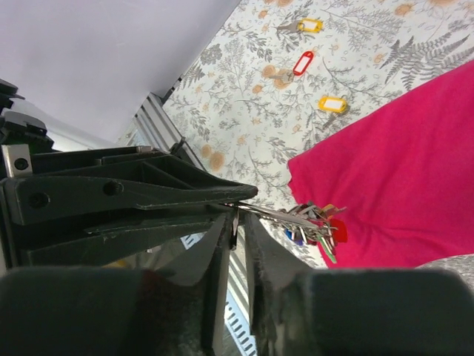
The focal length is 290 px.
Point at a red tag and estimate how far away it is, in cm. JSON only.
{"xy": [305, 59], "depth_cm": 51.6}
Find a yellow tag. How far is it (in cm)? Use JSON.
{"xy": [308, 25], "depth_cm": 52.8}
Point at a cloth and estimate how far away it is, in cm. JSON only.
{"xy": [398, 166], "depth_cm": 38.1}
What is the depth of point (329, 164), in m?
0.428
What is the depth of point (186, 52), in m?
0.744
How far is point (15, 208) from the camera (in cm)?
13.0
